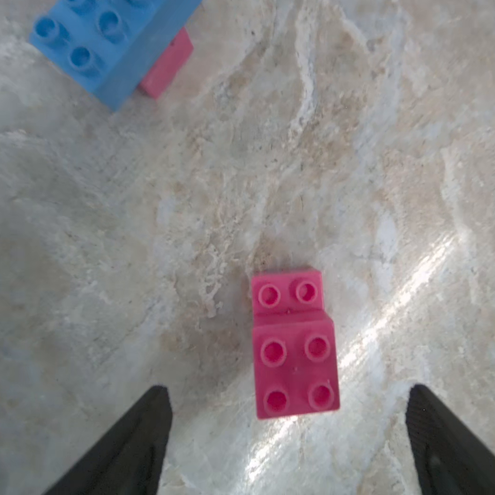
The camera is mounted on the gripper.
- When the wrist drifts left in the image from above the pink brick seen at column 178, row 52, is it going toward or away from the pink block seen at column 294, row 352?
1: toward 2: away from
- 2
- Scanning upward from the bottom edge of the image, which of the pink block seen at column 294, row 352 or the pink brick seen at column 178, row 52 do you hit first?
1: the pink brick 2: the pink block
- 2
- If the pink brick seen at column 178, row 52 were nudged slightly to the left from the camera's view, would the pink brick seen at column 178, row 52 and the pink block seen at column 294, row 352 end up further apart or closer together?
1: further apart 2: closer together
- 1
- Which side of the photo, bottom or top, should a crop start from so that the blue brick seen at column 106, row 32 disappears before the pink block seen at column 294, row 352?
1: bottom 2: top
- 2
